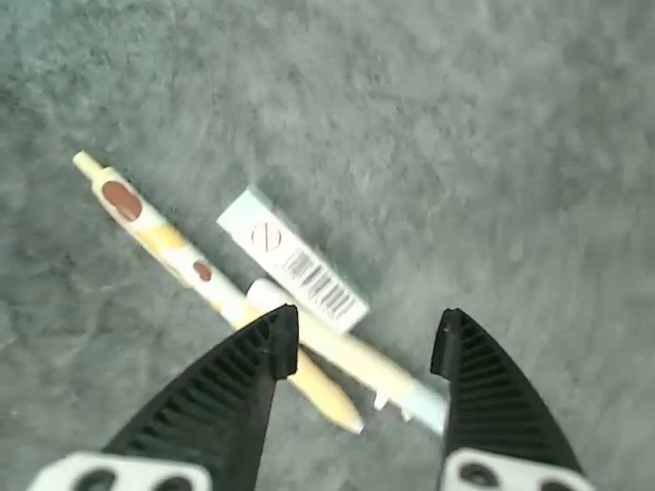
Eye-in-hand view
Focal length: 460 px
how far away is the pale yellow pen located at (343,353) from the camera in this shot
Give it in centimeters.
17.6cm, roughly.
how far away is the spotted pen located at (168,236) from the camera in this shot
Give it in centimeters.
16.5cm, roughly.
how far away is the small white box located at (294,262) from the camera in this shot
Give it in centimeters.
16.8cm, roughly.
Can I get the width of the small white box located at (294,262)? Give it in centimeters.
Roughly 1.8cm.
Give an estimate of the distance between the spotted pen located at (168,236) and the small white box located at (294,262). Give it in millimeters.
It comes to 46mm.
